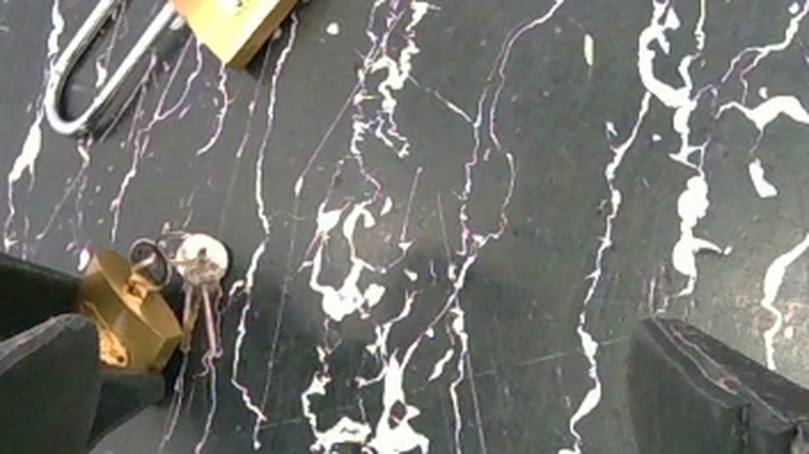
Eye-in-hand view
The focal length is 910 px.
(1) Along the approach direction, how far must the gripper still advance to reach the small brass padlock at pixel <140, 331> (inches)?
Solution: Approximately 4.0 inches.
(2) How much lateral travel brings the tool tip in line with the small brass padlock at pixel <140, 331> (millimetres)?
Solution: My estimate is 88 millimetres left.
